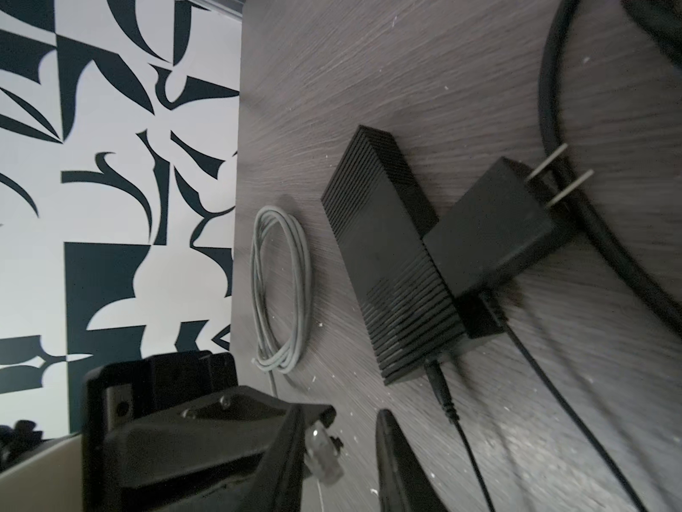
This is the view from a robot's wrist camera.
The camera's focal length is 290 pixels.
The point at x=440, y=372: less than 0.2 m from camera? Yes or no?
Yes
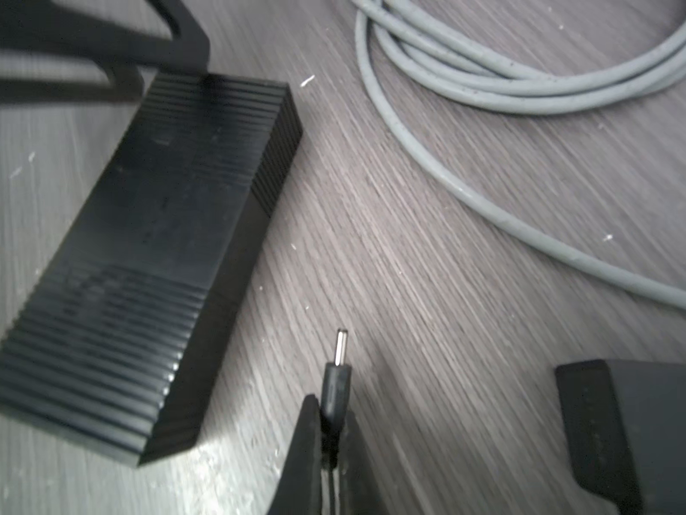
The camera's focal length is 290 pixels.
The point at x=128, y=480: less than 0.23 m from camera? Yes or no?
Yes
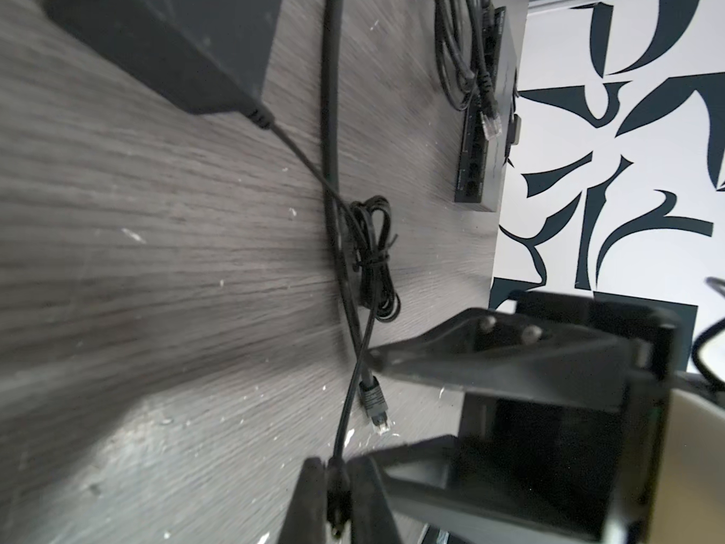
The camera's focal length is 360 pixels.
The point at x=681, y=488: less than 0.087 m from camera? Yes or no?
No
